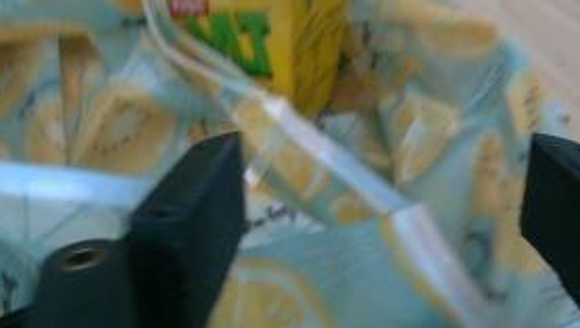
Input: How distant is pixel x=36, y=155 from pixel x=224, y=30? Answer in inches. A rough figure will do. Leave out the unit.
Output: 4
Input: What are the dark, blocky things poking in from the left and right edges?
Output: The gripper's fingers
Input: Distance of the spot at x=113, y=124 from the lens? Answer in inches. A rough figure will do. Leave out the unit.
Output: 8
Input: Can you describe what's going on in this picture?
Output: A black gripper is held over light blue material printed with yellow citrus fruit, with pale strips running along its edges. A yellow package with green lettering sits at the top, and a patch of pale surface shows in the upper right corner. The whole view is rather blurry.
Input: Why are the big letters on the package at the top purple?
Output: They're actually green.
